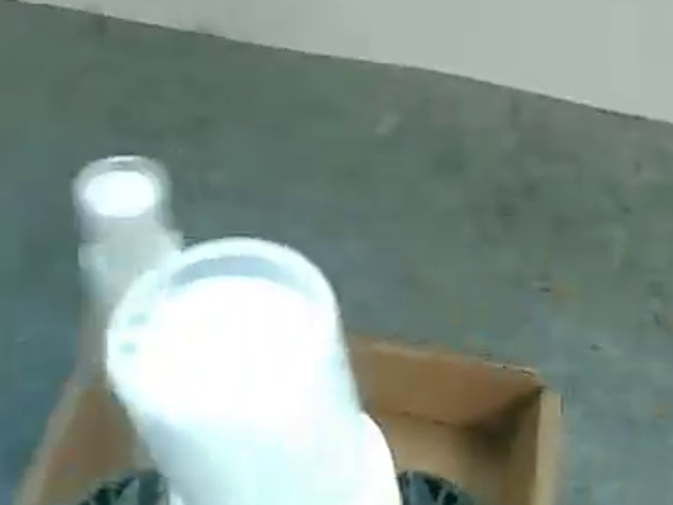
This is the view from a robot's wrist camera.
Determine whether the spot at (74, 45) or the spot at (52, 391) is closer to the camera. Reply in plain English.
Between the spot at (74, 45) and the spot at (52, 391), the one closer to the camera is the spot at (52, 391).

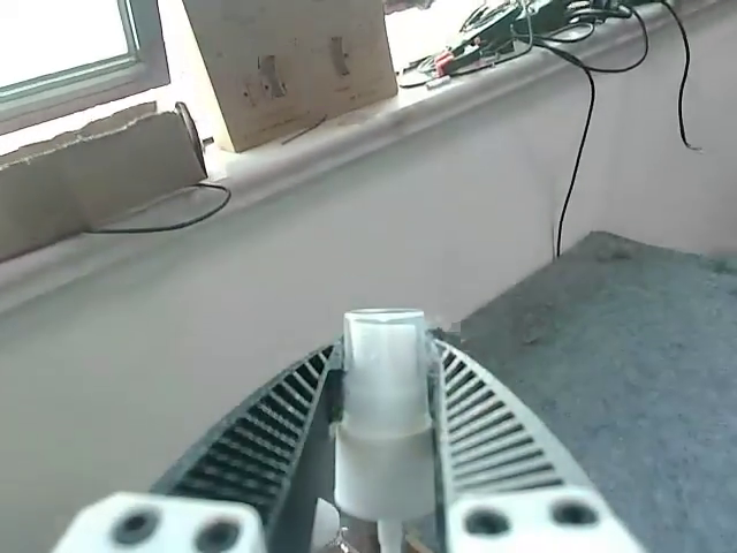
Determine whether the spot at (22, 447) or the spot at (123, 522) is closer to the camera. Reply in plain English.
Between the spot at (22, 447) and the spot at (123, 522), the one closer to the camera is the spot at (123, 522).

